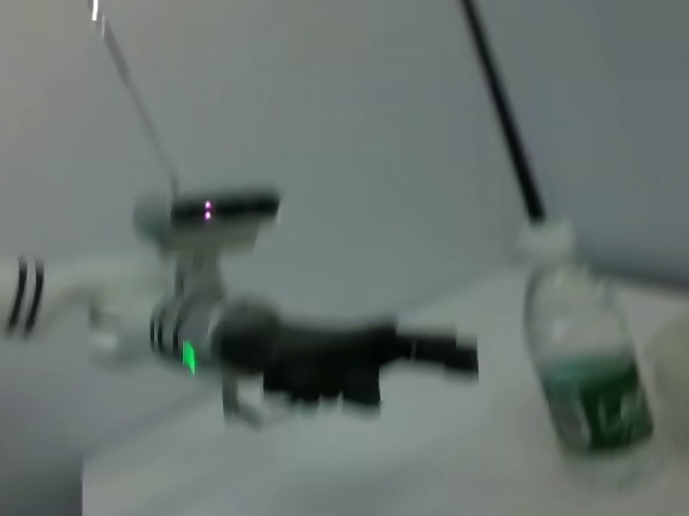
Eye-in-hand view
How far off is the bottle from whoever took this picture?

44.8 cm

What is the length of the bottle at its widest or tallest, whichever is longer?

17.1 cm

